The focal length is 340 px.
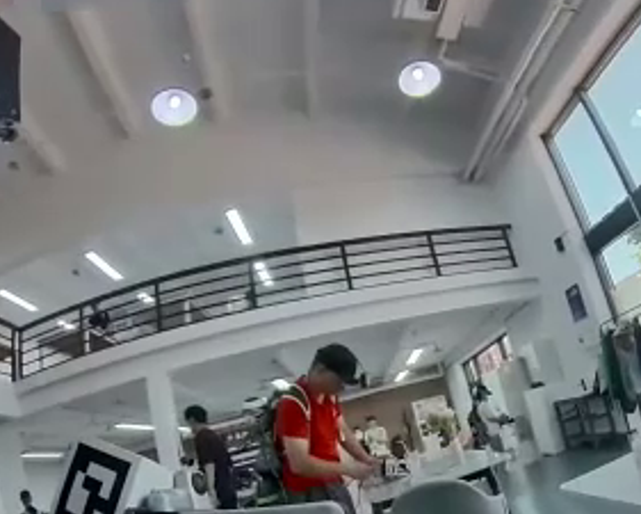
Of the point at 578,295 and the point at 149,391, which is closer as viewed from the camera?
the point at 578,295

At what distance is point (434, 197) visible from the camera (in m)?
5.696

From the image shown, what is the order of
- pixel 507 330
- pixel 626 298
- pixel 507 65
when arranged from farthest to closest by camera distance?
pixel 507 330, pixel 507 65, pixel 626 298

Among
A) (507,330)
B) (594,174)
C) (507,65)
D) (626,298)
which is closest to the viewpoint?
(626,298)

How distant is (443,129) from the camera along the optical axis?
19.663 ft

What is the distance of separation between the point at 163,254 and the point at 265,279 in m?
3.519

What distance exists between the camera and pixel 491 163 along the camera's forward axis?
5.650m

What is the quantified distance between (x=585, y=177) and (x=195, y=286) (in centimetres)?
552.1

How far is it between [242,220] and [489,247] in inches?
174.99

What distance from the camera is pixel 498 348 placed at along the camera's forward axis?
549.1 centimetres

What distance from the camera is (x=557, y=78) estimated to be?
3.773 meters

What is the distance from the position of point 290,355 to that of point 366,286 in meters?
1.823

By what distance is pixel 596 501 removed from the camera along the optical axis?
369 millimetres

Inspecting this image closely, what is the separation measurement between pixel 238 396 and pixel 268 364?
107.6 centimetres

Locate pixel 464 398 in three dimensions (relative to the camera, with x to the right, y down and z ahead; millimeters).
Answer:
(2481, 2477, 5457)

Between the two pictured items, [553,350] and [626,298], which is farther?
[553,350]

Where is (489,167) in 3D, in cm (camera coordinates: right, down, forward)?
(273.9, -169.3, 570.1)

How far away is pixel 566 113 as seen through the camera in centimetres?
409.3

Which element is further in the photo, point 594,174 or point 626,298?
point 594,174

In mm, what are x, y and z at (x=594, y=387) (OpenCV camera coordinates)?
(3124, 1359, 2937)

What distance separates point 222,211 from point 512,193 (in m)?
4.934

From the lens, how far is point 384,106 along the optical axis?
232.90 inches

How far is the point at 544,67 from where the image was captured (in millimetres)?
4010
